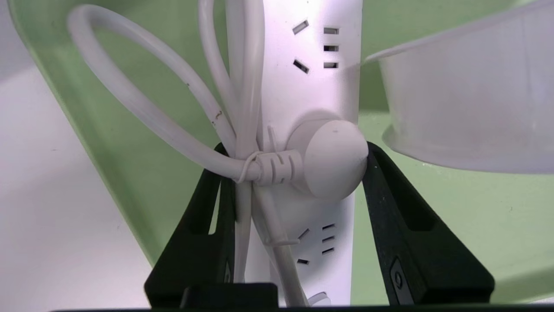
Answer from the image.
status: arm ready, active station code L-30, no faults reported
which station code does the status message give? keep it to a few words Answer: station code L-30
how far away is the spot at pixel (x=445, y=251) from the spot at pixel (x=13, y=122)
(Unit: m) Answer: 0.229 metres
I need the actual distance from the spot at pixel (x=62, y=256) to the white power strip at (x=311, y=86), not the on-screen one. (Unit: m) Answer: 0.201 metres
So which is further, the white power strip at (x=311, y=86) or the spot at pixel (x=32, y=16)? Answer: The spot at pixel (x=32, y=16)
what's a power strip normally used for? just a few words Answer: powering several devices at once
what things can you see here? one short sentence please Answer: a white power strip with a plug in it, white cords, a white cup-like container, a green tray and black gripper fingers.
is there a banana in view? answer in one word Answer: no
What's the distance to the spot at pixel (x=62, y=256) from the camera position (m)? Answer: 0.188 metres
